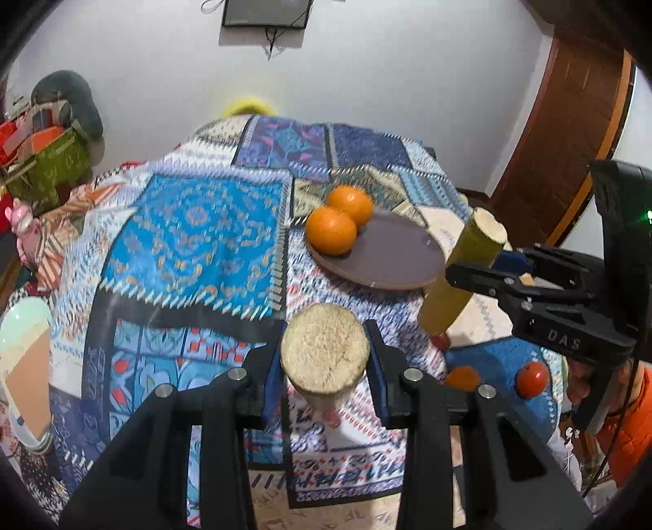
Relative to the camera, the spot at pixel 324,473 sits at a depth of 14.5 cm.
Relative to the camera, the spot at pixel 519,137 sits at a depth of 145.9 cm.
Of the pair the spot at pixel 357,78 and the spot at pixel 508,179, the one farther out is the spot at pixel 508,179.
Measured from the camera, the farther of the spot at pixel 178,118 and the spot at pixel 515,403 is the spot at pixel 178,118.
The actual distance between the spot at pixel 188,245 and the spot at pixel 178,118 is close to 120.0 cm.
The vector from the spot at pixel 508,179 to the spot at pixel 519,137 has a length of 41.5 cm.
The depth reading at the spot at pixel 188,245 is 26.2 cm.
